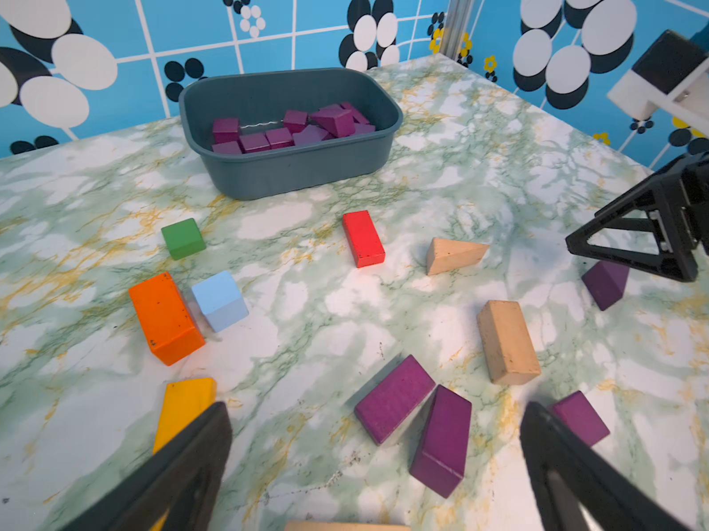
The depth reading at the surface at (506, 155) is 448 millimetres.
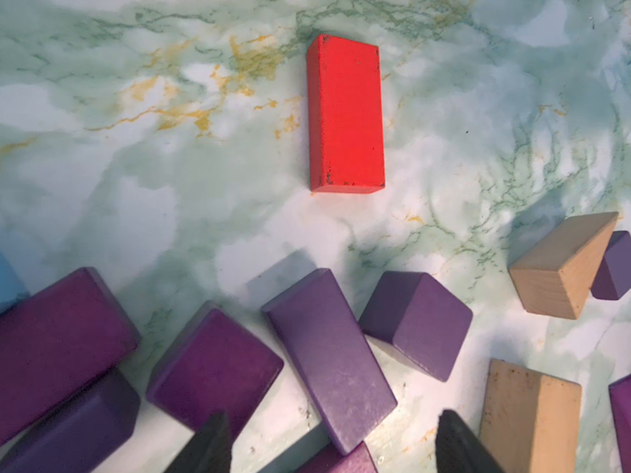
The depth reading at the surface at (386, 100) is 176 millimetres.
